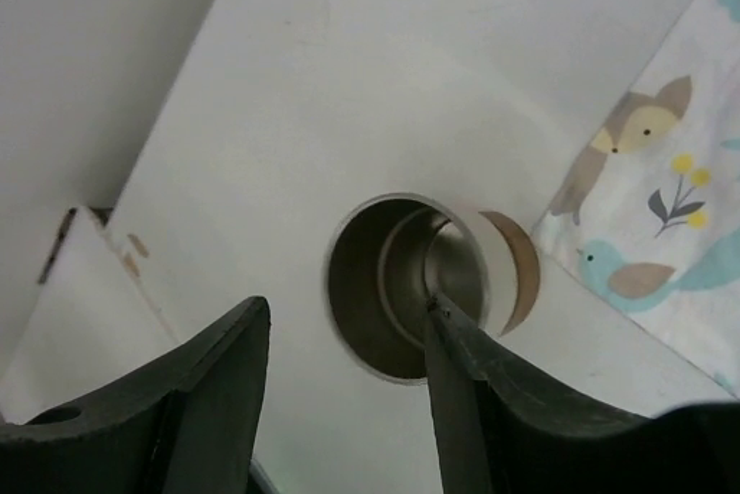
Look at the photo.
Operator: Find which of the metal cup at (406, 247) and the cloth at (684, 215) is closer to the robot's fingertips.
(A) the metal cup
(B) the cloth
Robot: A
